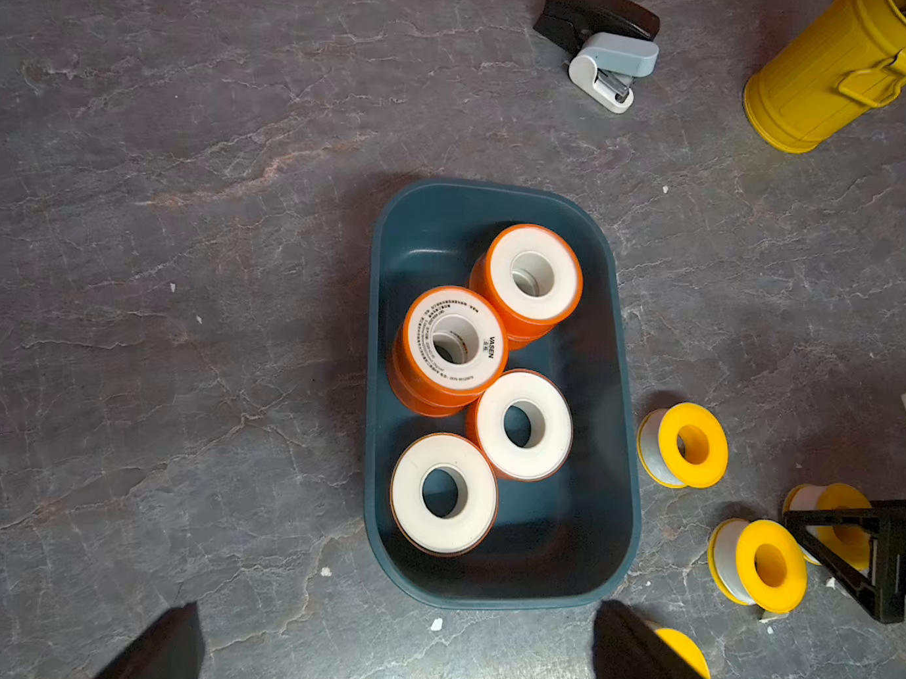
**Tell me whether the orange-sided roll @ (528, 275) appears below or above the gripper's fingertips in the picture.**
Above

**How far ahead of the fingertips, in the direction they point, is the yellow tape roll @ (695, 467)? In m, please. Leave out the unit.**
0.20

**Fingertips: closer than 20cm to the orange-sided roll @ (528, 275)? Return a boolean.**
False

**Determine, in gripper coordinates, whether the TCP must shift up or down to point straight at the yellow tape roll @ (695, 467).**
down

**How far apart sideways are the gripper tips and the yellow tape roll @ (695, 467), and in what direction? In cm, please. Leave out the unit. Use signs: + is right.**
+22

